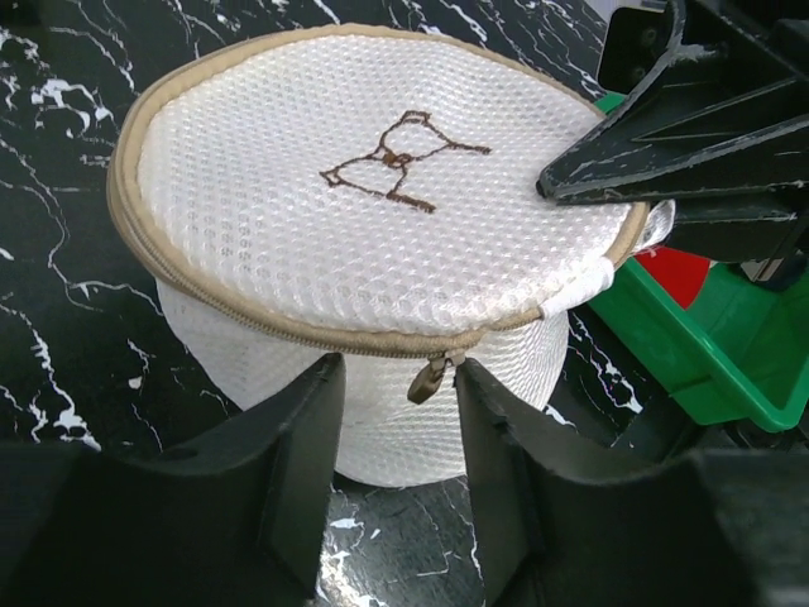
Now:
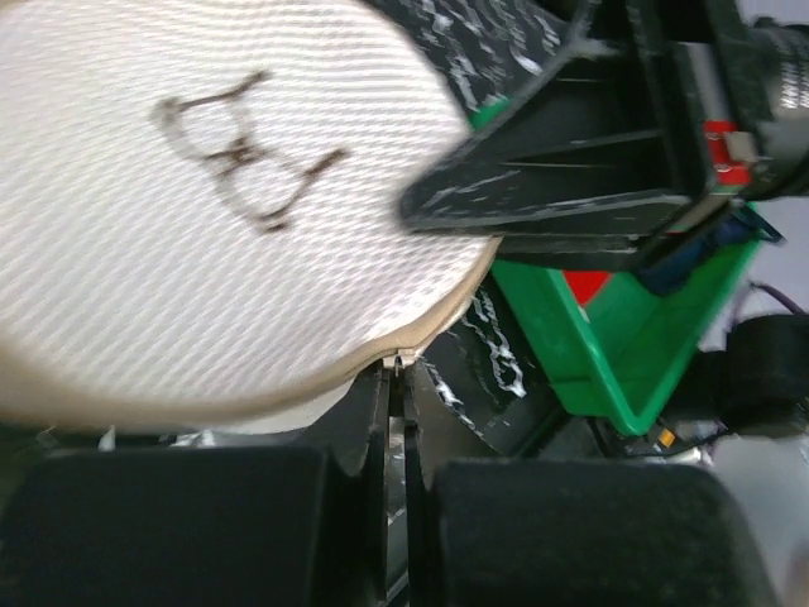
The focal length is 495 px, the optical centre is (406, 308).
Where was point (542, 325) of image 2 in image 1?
[644, 333]
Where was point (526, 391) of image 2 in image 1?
[642, 406]
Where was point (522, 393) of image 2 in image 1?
[639, 409]
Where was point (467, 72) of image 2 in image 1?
hidden
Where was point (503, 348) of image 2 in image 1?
[608, 365]
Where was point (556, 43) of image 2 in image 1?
[594, 81]
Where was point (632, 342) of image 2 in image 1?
[757, 343]
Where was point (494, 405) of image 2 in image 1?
[613, 424]
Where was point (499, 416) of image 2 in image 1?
[622, 436]
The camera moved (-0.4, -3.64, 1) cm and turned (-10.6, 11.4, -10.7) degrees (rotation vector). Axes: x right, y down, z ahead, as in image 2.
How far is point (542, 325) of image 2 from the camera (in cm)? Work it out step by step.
In image 1: (644, 333)
Lens distortion: small
Corrected for the turn = (644, 333) rotated by (10.6, -11.4, 10.7) degrees = (533, 275)
Disparity in y = 275 - 325 = -50 px
Pixels from centre = 275 - 308 = -33 px
Depth = (focal length × move down - pixels from centre × move ahead) / disparity = (495 × (-3.64) - (-33) × 1) / (-50) = (-1801.8 - (-33)) / (-50) = -1768.8 / (-50) = 35.4 cm
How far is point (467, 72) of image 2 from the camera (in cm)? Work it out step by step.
In image 1: hidden, so can't triangulate
Depth by eye ≈ 40.5 cm
